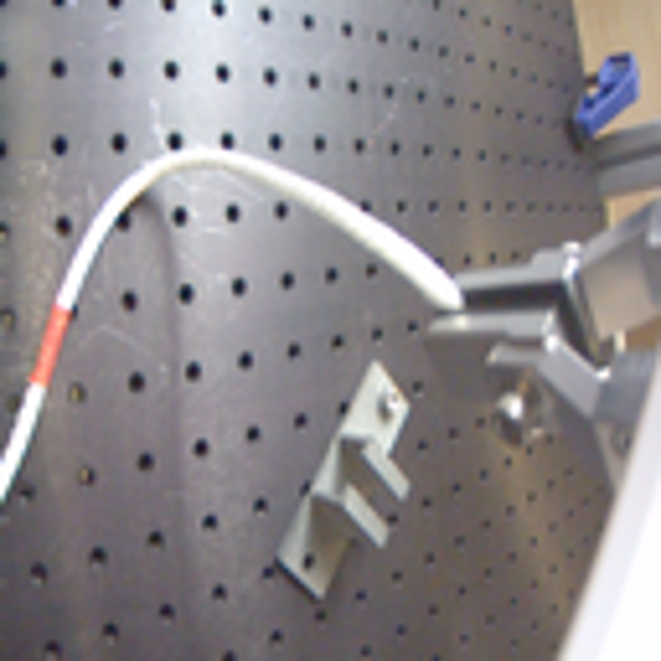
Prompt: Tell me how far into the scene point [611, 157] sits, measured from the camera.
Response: 41.7 centimetres or so.

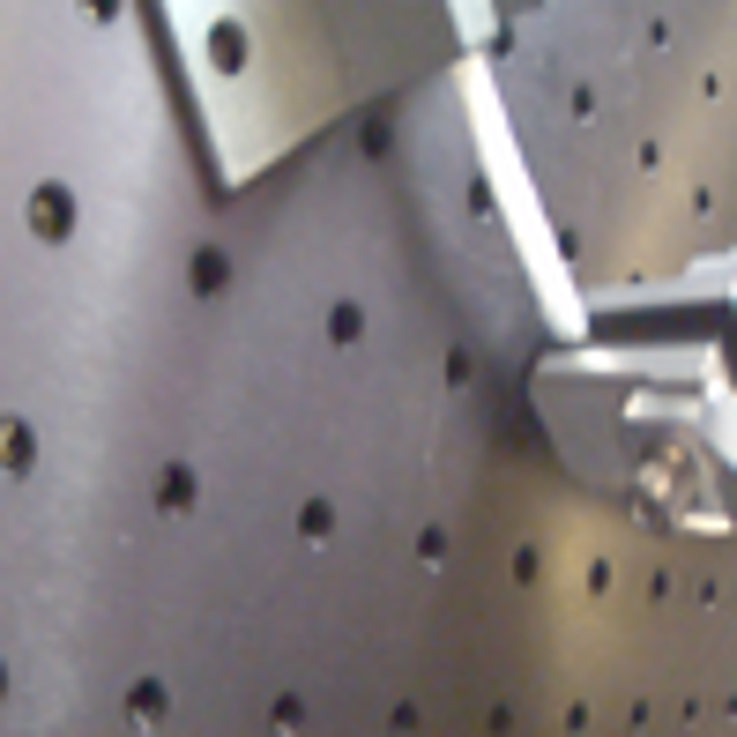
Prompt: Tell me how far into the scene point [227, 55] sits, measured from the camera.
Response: 12.1 centimetres or so.

